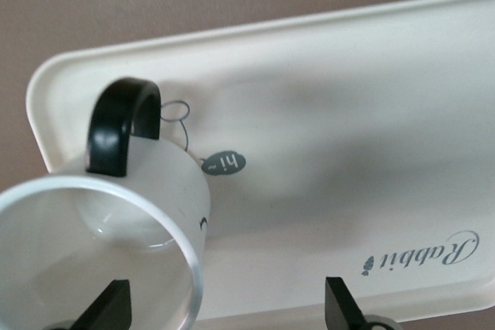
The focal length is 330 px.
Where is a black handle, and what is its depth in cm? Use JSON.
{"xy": [122, 123], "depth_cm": 13.2}
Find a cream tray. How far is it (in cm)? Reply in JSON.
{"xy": [359, 123], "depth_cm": 21.0}
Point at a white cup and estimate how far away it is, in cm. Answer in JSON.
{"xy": [104, 234], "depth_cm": 21.1}
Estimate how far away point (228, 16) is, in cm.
18.8
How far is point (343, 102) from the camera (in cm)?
20.5
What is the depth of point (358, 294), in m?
0.26
